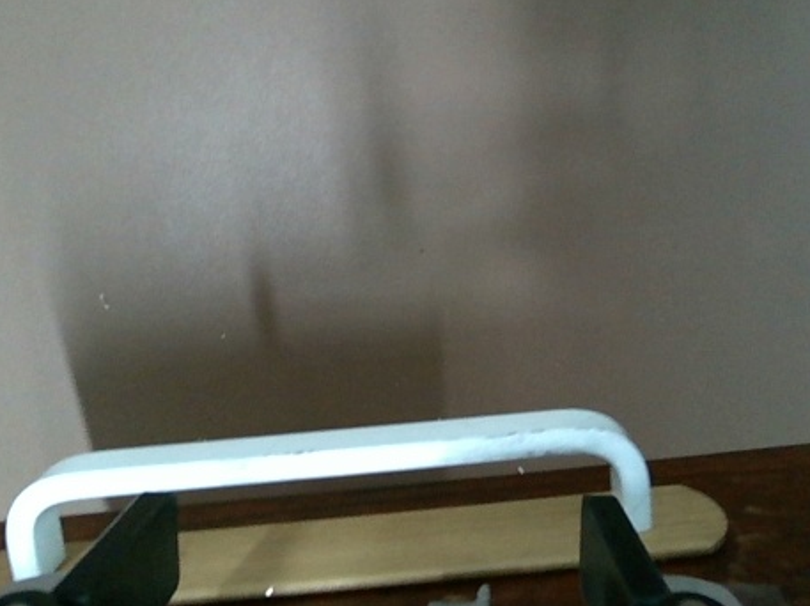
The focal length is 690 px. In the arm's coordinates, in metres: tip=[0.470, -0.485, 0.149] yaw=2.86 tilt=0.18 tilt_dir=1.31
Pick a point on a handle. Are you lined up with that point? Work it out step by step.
Handle: pixel (332, 459)
Where the gripper would land: (399, 296)
Gap right in the picture ≈ -0.013 m
Gap up in the picture ≈ 0.008 m, after correcting for the viewing angle (in raw pixels, the point is below the landing spot)
Picture right, in the arm's axes = (cos(yaw), sin(yaw)) = (cos(2.86), sin(2.86)) = (-0.961, 0.278)
Picture up, in the arm's axes = (-sin(yaw), cos(yaw)) = (-0.278, -0.961)
Move = gap right × picture right + gap up × picture up = -0.013 × (-0.961, 0.278) + 0.008 × (-0.278, -0.961) = (0.010, -0.011) m
New position = tip + move = (0.470, -0.485) + (0.010, -0.011) = (0.480, -0.496) m
Distance to move = √(0.010² + (-0.011)²) = 0.015 m
Lined up (within 0.02 m)? 0.015 < 0.02, so yes
